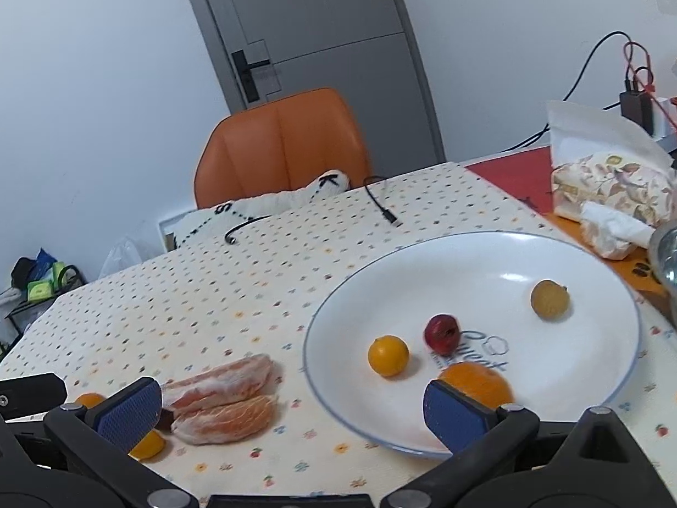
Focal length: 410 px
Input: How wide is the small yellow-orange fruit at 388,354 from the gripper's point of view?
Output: Something like 2.6 cm.
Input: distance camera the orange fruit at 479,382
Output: Its depth is about 17.5 cm.
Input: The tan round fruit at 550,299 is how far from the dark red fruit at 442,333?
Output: About 7.8 cm.
